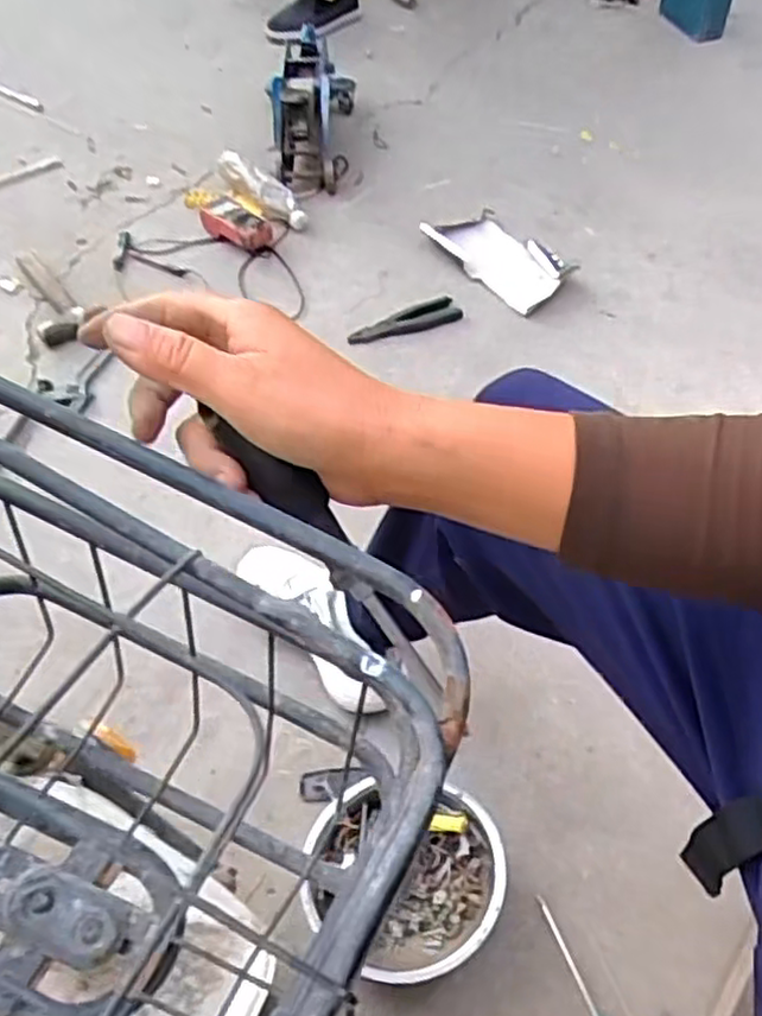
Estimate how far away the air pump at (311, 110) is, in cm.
141.1
